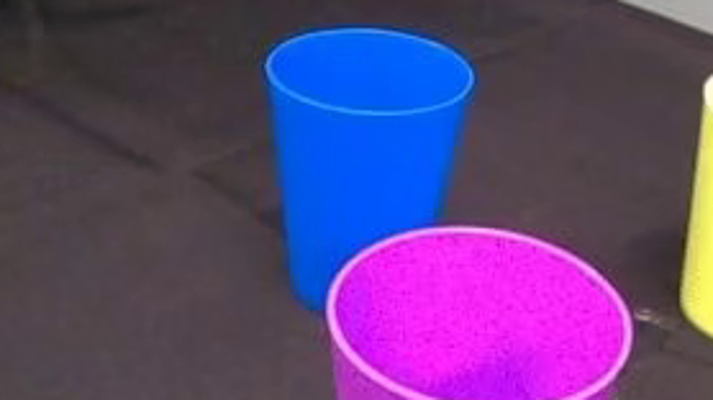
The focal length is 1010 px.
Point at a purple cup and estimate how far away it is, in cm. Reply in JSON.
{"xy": [480, 339], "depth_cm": 25.2}
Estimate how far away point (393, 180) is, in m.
0.299
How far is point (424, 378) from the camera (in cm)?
25.6
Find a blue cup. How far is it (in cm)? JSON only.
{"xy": [365, 91], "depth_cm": 34.8}
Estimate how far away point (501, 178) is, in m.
0.427
